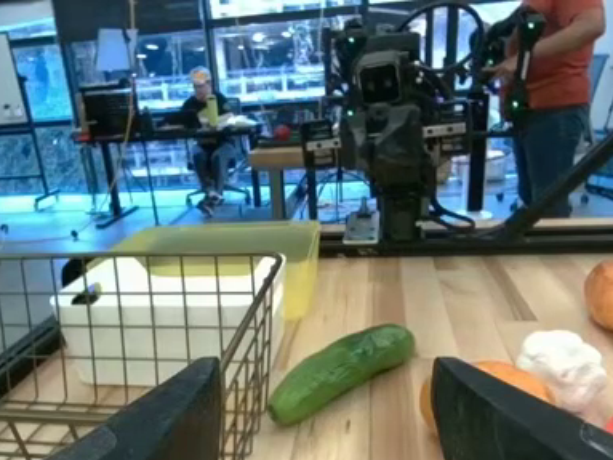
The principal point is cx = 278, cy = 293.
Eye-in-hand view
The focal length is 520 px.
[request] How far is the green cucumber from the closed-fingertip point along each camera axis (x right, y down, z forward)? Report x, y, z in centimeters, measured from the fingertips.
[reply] 6.7, 2.9, 32.1
